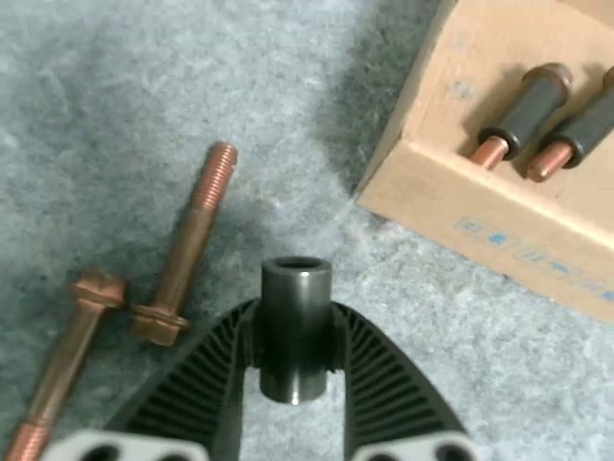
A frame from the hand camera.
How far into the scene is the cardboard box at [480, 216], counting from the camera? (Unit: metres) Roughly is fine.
approximately 0.13 m
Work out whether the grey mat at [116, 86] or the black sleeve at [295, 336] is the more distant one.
the grey mat
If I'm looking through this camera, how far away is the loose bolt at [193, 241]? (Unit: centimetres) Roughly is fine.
approximately 15 cm
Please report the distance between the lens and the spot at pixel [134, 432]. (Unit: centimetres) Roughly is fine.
approximately 8 cm
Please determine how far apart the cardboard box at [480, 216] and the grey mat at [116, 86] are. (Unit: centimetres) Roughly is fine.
approximately 14 cm
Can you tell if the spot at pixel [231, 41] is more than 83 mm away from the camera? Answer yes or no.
yes
